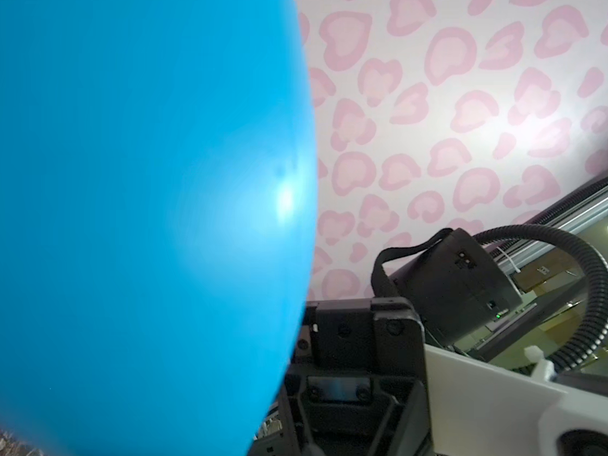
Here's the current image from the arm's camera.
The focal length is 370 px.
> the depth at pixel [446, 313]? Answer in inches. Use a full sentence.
Pixel [446, 313] has a depth from the camera of 9.8 inches.
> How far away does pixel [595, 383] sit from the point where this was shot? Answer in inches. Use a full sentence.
Looking through the camera, pixel [595, 383] is about 6.7 inches away.
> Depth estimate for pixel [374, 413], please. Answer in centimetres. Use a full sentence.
The distance from the camera to pixel [374, 413] is 16.8 centimetres.
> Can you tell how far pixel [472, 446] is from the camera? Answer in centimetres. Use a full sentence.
The estimated depth of pixel [472, 446] from the camera is 18.2 centimetres.
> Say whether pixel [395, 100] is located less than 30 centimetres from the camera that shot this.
Nope.
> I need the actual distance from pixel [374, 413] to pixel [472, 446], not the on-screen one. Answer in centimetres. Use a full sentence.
Measured point to point, pixel [374, 413] and pixel [472, 446] are 5.0 centimetres apart.
